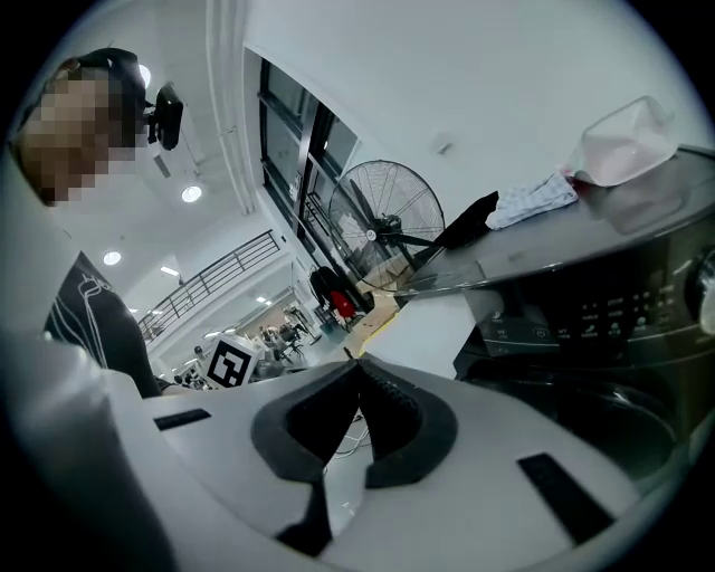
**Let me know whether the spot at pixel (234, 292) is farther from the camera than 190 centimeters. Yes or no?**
yes

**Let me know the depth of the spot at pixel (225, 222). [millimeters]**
approx. 4529 millimeters

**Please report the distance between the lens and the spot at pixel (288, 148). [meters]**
approx. 2.48 meters

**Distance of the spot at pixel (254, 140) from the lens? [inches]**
approx. 109 inches

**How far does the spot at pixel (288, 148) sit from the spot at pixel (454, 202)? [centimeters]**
approx. 317 centimeters

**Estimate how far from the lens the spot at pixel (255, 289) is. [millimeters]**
approx. 4857 millimeters

